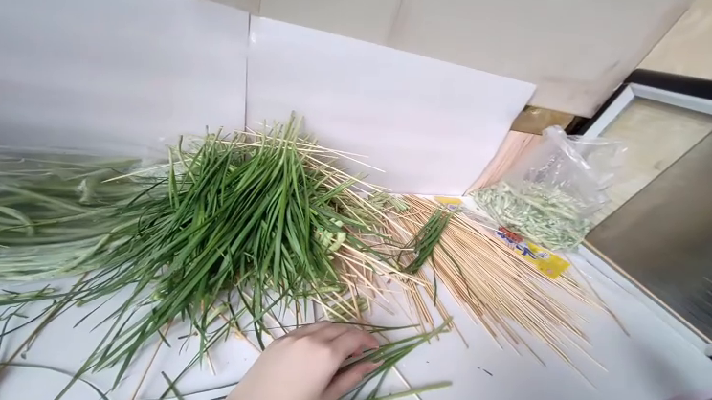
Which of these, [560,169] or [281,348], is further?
[560,169]

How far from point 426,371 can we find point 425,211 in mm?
380

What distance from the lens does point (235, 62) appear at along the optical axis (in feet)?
1.546

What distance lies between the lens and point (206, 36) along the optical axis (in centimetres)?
43.7

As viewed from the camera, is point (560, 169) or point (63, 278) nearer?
point (63, 278)

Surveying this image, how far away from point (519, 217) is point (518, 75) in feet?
1.211

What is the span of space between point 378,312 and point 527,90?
0.595 m

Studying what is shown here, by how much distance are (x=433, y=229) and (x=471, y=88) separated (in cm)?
35.7

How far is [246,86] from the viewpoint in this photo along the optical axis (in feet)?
1.622

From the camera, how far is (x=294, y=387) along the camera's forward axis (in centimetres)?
22.8

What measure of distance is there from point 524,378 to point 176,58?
70.7cm

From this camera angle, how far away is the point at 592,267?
584 millimetres

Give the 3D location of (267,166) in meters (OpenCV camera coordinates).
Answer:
(-0.123, -0.062, 0.448)

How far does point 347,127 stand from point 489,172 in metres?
0.388

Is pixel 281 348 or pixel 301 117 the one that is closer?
pixel 281 348

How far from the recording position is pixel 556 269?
54.5cm

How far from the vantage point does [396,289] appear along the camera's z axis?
1.444ft

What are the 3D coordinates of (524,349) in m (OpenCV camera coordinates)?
(0.225, 0.264, 0.383)

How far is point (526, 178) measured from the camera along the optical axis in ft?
1.970

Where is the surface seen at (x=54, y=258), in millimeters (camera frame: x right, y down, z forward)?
(-333, 86, 371)

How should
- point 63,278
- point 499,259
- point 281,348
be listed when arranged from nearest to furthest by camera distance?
1. point 281,348
2. point 63,278
3. point 499,259

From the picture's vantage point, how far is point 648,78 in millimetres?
533

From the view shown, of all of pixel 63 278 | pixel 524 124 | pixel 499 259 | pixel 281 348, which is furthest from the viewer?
pixel 524 124
